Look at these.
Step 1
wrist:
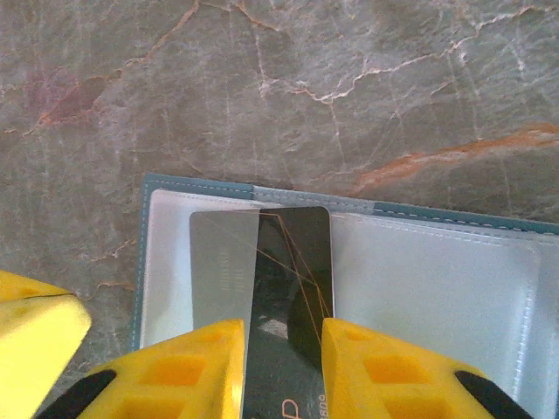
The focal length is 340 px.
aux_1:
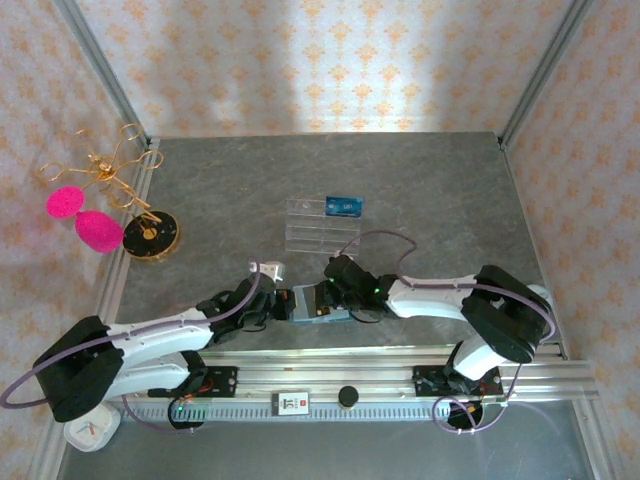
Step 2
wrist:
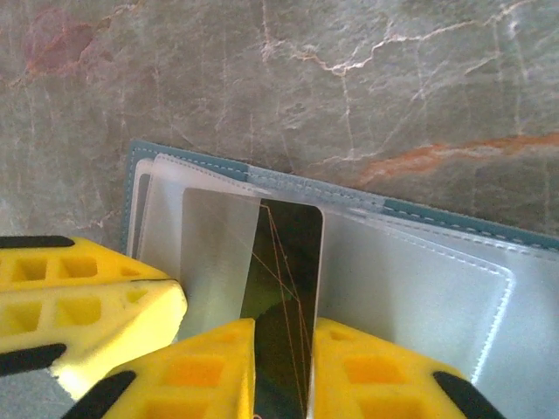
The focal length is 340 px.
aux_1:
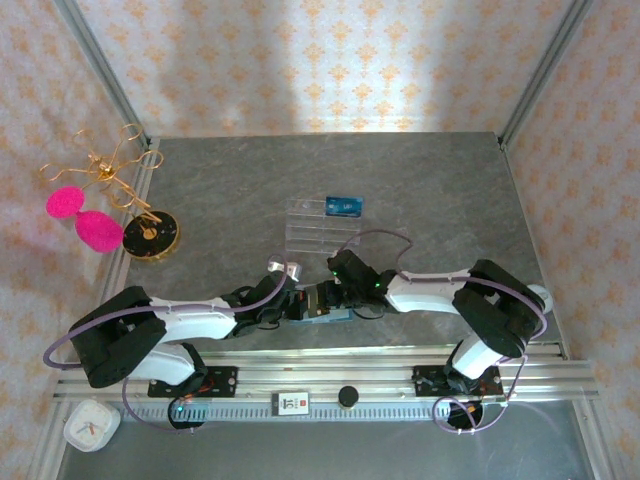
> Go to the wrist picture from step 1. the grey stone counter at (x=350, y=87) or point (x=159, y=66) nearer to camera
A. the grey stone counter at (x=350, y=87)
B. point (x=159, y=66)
A. the grey stone counter at (x=350, y=87)
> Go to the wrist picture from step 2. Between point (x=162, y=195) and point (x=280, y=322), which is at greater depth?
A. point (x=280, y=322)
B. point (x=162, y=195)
B. point (x=162, y=195)
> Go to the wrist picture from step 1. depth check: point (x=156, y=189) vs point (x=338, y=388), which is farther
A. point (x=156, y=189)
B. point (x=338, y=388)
A. point (x=156, y=189)
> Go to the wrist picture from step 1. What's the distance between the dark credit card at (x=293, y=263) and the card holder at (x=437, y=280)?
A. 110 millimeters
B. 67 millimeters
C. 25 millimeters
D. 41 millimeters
D. 41 millimeters
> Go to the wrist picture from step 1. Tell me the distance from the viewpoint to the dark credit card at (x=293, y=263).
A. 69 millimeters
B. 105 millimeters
B. 105 millimeters
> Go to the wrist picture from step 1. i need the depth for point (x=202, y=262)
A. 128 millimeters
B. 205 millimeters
A. 128 millimeters
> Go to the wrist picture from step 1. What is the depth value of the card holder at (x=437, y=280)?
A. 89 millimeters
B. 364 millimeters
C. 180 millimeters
A. 89 millimeters
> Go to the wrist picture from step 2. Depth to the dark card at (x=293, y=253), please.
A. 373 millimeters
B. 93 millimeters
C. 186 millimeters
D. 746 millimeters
B. 93 millimeters
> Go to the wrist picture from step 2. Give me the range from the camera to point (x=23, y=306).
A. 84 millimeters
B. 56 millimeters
A. 84 millimeters
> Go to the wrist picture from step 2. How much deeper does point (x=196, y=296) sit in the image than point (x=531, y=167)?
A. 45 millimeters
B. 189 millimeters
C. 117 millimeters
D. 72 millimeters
A. 45 millimeters
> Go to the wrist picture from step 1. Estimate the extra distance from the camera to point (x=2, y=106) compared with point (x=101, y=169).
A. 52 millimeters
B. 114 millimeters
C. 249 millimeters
A. 52 millimeters
